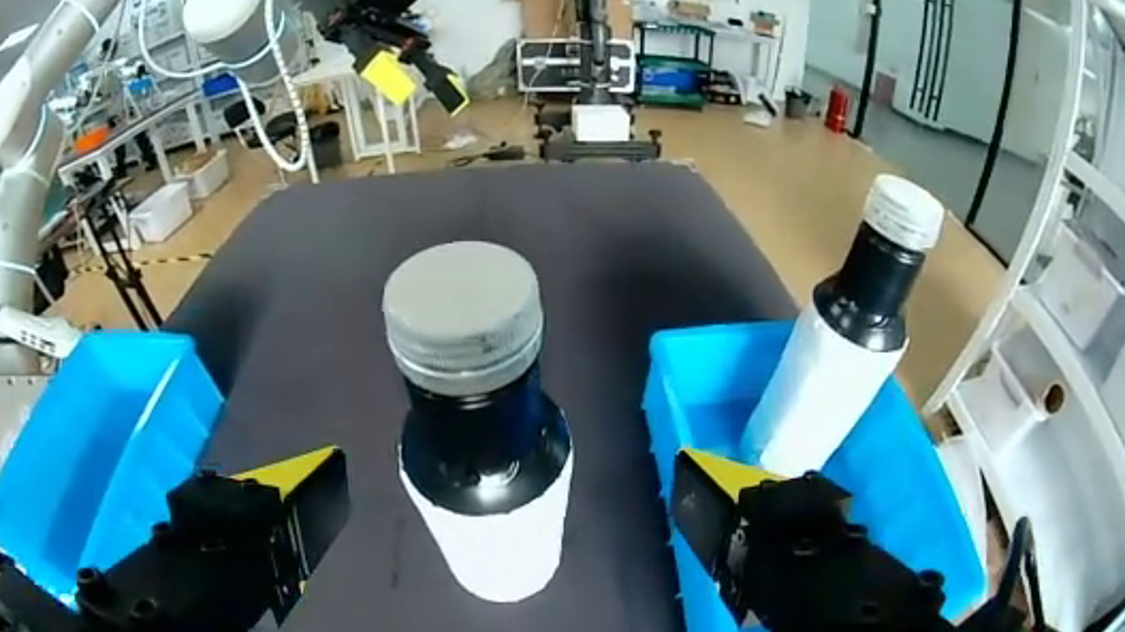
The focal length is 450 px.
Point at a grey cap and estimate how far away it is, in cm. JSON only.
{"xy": [462, 302], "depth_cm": 10.6}
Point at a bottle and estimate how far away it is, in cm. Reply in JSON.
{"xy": [846, 344], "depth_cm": 17.7}
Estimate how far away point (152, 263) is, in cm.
187.6
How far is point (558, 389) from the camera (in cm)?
33.2
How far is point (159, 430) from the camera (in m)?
0.222
